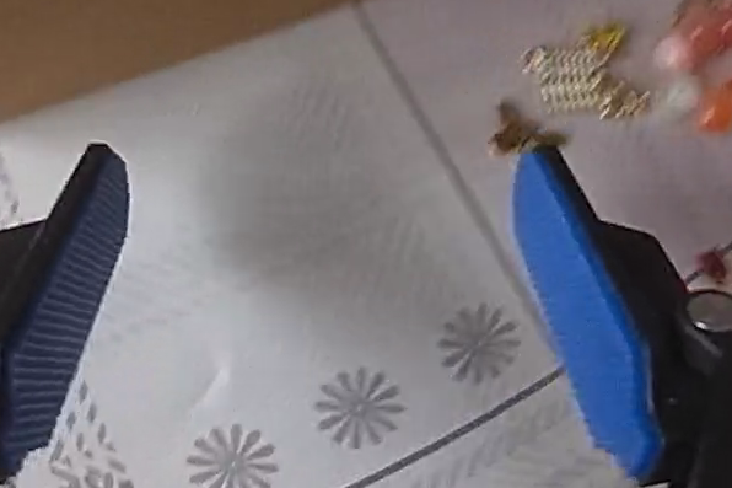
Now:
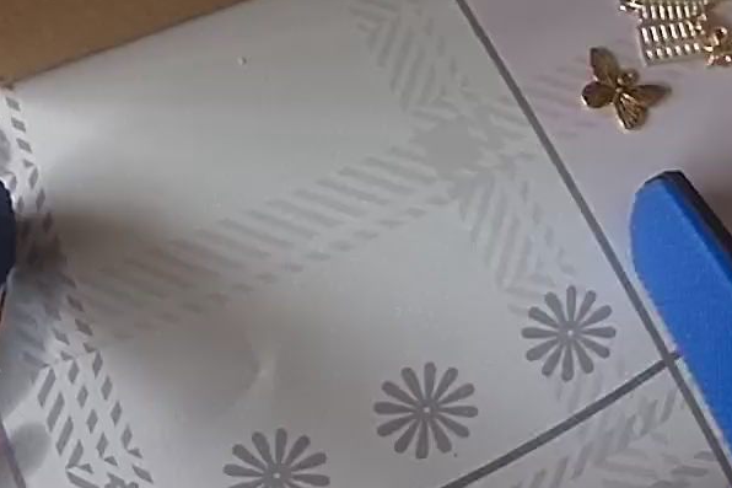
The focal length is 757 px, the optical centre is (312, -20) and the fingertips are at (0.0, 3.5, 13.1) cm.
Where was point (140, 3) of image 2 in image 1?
[111, 57]
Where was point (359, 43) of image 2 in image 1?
[298, 95]
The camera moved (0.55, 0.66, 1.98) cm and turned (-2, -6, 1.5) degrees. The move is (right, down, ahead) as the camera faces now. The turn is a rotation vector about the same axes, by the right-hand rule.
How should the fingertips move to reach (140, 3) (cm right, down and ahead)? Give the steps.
In image 1: (111, 57)
Lens distortion: small
With the camera's turn undone = (111, 57) rotated by (2, 6, -1.5) degrees = (196, 33)
Shift in x = 196 - 140 = 56 px
Pixels from centre = 196 - 312 = -116 px
Depth = (focal length * move right - pixels from centre * move ahead) / shift = (757 * 0.55 - (-116) * 1.98) / 56 = (416.35 - (-229.68)) / 56 = 646.03 / 56 = 11.5 cm
Right of the camera = (x - centre x) * depth / focal length = (140 - 312) * 11.5 / 757 = -2.6 cm
Down from the camera = (y - centre y) * depth / focal length = (3 - (-20)) * 11.5 / 757 = 0.3 cm
From the fingertips = (right, down, depth) - fingertips = (-2.6, 0.3, 11.5) - (0.0, 3.5, 13.1) = (-2.6, -3.2, -1.6) cm
Between the fingers? no
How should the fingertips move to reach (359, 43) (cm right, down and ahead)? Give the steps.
In image 1: (298, 95)
Lens distortion: small
With the camera's turn undone = (298, 95) rotated by (2, 6, -1.5) degrees = (380, 68)
Shift in y = 68 - 43 = 25 px
Pixels from centre = 68 - (-20) = 88 px
Depth = (focal length * move down - pixels from centre * move ahead) / shift = (757 * 0.66 - 88 * 1.98) / 25 = (499.62 - 174.24) / 25 = 325.38 / 25 = 13.0 cm
Right of the camera = (x - centre x) * depth / focal length = (359 - 312) * 13.0 / 757 = 0.8 cm
Down from the camera = (y - centre y) * depth / focal length = (43 - (-20)) * 13.0 / 757 = 1.1 cm
From the fingertips = (right, down, depth) - fingertips = (0.8, 1.1, 13.0) - (0.0, 3.5, 13.1) = (0.8, -2.4, -0.1) cm
Between the fingers? no
